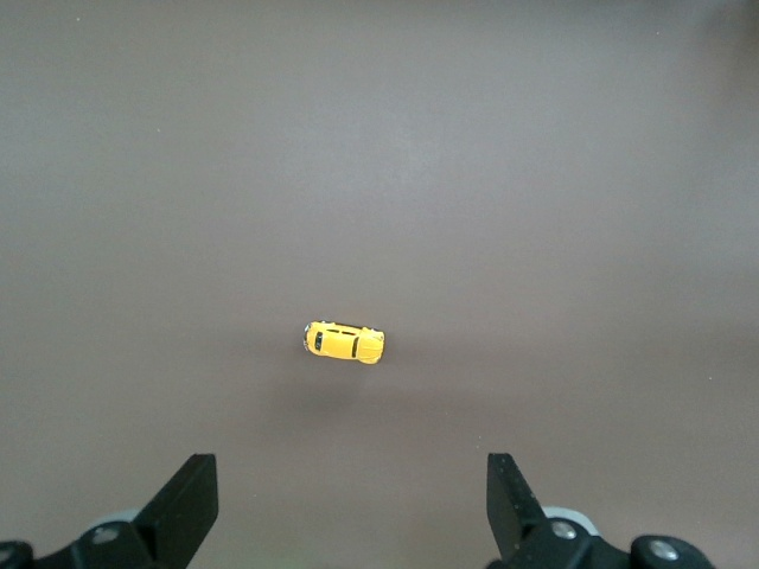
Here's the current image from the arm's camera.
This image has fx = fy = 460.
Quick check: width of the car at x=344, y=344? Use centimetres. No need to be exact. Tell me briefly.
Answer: The breadth of the car at x=344, y=344 is about 5 cm.
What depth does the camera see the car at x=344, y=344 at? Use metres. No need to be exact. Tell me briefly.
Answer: The car at x=344, y=344 lies at roughly 0.61 m from the camera.
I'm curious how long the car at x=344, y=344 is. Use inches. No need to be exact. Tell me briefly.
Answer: The longest side of the car at x=344, y=344 is approximately 4 in.
